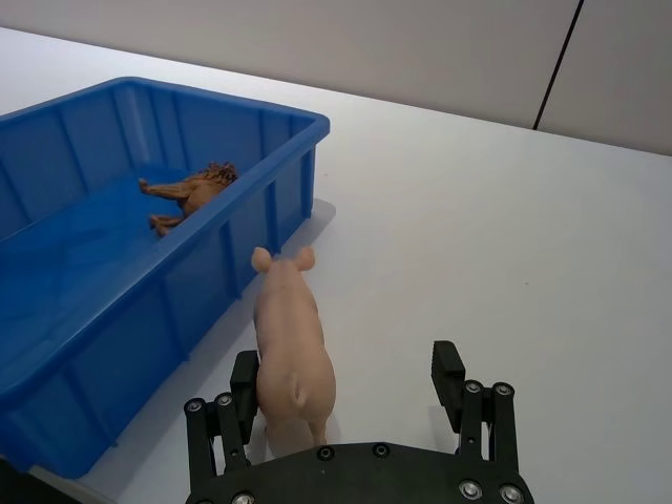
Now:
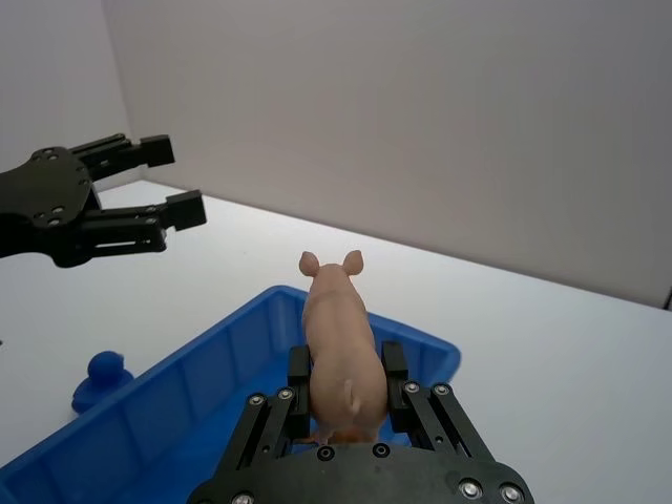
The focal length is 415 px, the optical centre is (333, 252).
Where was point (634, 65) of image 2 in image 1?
out of view
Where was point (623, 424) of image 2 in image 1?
[485, 205]
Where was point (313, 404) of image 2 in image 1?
on the gripper
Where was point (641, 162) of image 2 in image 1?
out of view
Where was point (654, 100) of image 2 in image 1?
out of view
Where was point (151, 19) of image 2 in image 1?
out of view
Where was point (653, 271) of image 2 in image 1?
[524, 89]
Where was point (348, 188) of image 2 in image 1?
[224, 14]
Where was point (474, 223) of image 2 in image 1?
[360, 48]
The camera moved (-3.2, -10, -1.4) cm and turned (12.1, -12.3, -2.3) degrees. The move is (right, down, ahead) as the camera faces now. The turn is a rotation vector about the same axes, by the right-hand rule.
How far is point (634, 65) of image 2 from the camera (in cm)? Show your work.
Match in image 1: out of view, so can't triangulate
Estimated depth ≈ 39.5 cm
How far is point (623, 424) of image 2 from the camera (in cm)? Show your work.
Match in image 1: (485, 205)
Lens distortion: small
With the camera's turn undone = (485, 205) rotated by (-12.1, 12.3, 2.3) degrees = (597, 302)
Disparity in y = 302 - 424 = -122 px
Pixels from centre = 302 - 252 = 50 px
Depth = (focal length * move down - pixels from centre * move ahead) / disparity = (415 * (-10) - 50 * (-1.4)) / (-122) = (-4150 - (-70)) / (-122) = -4080 / (-122) = 33.4 cm
